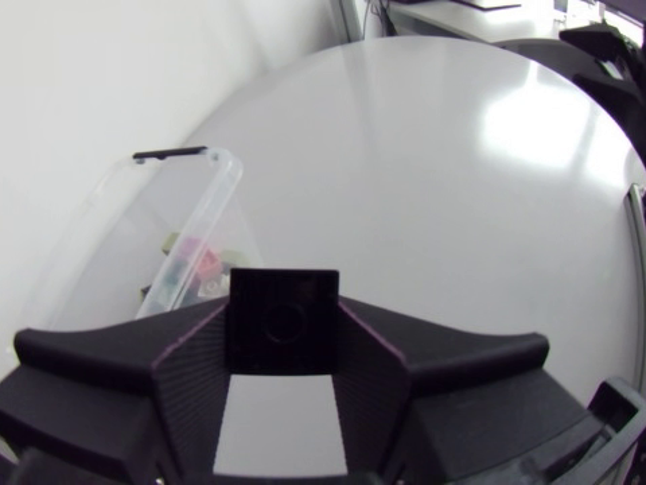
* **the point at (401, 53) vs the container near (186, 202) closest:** the container near (186, 202)
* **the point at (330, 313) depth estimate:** 3.6 inches
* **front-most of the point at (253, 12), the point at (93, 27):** the point at (93, 27)
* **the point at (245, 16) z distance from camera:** 26.1 inches
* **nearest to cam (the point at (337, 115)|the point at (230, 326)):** the point at (230, 326)
